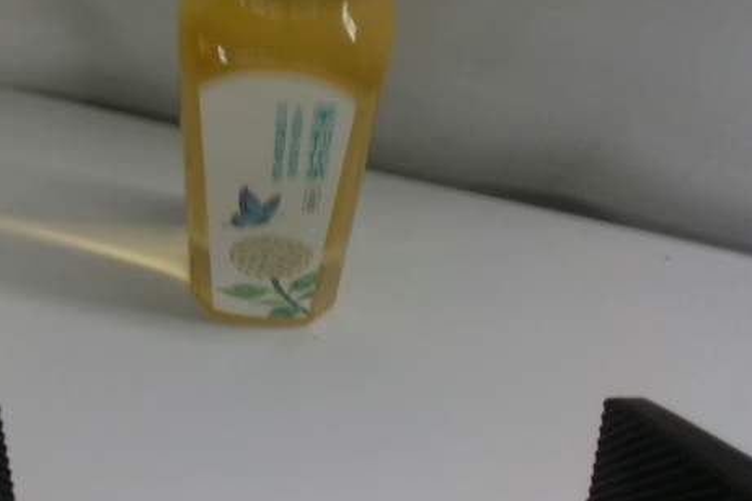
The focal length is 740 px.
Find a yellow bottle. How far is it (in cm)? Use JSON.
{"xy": [286, 26], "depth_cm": 19.6}
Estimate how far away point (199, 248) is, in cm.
26.7
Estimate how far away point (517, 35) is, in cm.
30.9
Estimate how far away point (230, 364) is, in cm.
29.4
